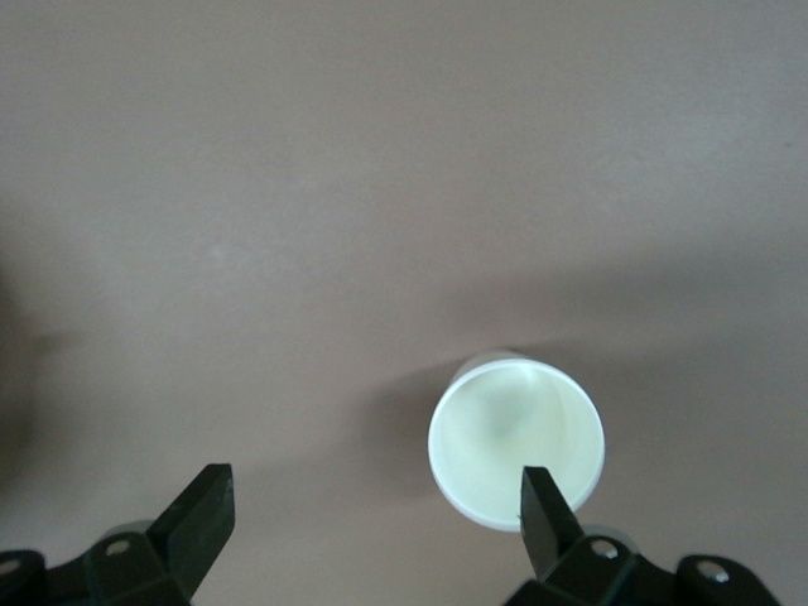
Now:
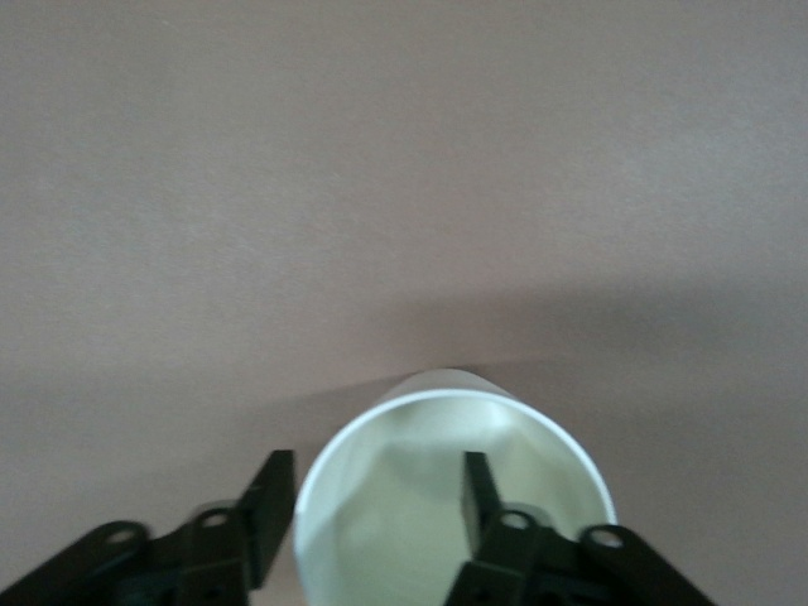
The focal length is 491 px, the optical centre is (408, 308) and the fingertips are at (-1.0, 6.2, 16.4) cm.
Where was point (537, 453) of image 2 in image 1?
[557, 404]
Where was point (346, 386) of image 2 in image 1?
[423, 370]
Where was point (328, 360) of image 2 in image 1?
[409, 352]
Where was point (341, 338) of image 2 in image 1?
[416, 334]
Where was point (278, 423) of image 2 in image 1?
[379, 405]
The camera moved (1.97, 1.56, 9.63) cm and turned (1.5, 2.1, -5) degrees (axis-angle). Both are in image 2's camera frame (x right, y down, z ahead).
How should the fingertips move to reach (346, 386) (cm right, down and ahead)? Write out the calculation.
Same point in image 1: (423, 370)
Lens distortion: small
With the camera's turn undone = (423, 370) rotated by (-1.5, -2.1, 5) degrees = (399, 383)
Shift in x = 399 - 346 = 53 px
Pixels from centre = 399 - 408 = -9 px
Depth = (focal length × move right - pixels from centre × move ahead) / shift = (491 × 1.97 - (-9) × 9.63) / 53 = (967.27 - (-86.67)) / 53 = 1053.94 / 53 = 19.9 cm
Right of the camera = (x - centre x) × depth / focal length = (346 - 408) × 19.9 / 491 = -2.5 cm
Down from the camera = (y - centre y) × depth / focal length = (386 - 308) × 19.9 / 491 = 3.2 cm
Offset = (right, down, depth) - fingertips = (-2.5, 3.2, 19.9) - (-1.0, 6.2, 16.4) = (-1.5, -3.0, 3.5) cm
Between the fingers? no
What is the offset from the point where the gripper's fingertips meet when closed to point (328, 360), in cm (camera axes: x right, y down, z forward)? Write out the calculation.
Same point in image 1: (409, 352)
Lens distortion: small
With the camera's turn undone = (409, 352) rotated by (-1.5, -2.1, 5) degrees = (387, 364)
Shift in x = 387 - 328 = 59 px
Pixels from centre = 387 - 408 = -21 px
Depth = (focal length × move right - pixels from centre × move ahead) / shift = (491 × 1.97 - (-21) × 9.63) / 59 = (967.27 - (-202.23)) / 59 = 1169.5 / 59 = 19.8 cm
Right of the camera = (x - centre x) × depth / focal length = (328 - 408) × 19.8 / 491 = -3.2 cm
Down from the camera = (y - centre y) × depth / focal length = (360 - 308) × 19.8 / 491 = 2.1 cm
Offset = (right, down, depth) - fingertips = (-3.2, 2.1, 19.8) - (-1.0, 6.2, 16.4) = (-2.2, -4.1, 3.4) cm
Between the fingers? no
